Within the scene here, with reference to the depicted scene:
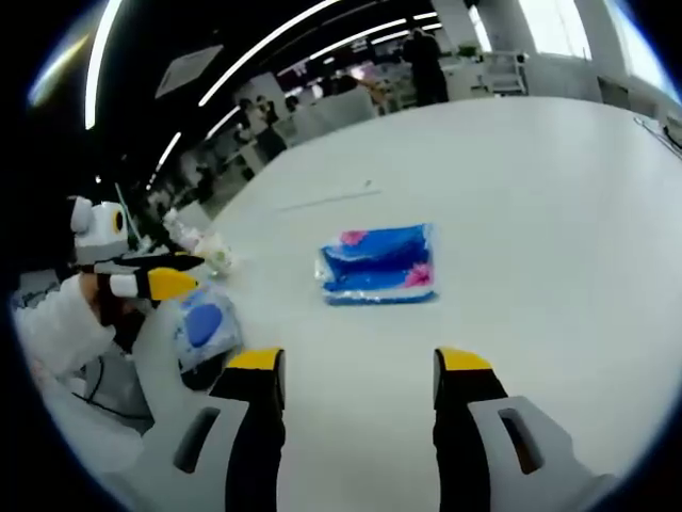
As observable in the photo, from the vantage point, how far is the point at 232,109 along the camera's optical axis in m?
3.29

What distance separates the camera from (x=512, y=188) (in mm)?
257

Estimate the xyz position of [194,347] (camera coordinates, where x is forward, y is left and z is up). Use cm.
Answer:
(24.7, 23.3, -14.4)

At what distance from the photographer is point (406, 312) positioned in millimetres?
210

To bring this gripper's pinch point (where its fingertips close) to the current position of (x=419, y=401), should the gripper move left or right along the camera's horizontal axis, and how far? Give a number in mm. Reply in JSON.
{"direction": "right", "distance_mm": 41}

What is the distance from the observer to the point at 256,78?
2.91 meters

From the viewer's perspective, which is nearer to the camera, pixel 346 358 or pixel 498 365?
pixel 498 365

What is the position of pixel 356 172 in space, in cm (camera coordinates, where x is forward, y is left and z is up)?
(48.6, -0.7, 17.2)

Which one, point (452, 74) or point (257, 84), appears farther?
point (257, 84)

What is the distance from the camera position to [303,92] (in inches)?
115.82

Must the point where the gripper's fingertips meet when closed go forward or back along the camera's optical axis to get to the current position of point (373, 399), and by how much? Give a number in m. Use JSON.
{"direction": "forward", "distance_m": 0.032}

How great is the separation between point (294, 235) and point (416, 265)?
24.3 centimetres

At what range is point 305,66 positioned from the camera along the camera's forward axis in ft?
8.63

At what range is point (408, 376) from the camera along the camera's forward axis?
0.16 m

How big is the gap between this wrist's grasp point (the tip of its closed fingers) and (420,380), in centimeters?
7.4

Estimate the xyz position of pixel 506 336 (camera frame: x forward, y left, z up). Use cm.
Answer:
(14.7, -12.9, -7.4)

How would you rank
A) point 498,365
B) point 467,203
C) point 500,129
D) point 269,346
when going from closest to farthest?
point 498,365 < point 269,346 < point 467,203 < point 500,129

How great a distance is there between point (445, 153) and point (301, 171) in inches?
18.01

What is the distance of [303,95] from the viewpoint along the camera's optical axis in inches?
117.27

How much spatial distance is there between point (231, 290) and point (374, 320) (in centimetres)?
28.4

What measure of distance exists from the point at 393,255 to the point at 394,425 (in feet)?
0.55

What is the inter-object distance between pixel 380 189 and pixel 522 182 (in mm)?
242

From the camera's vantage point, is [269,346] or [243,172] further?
[243,172]

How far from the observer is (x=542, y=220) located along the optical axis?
20.0 centimetres

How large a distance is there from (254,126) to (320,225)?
11.710ft

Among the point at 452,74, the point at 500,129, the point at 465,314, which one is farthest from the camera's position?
the point at 452,74

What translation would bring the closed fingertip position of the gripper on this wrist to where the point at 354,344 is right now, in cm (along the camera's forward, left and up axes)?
(8.0, 1.0, -3.8)
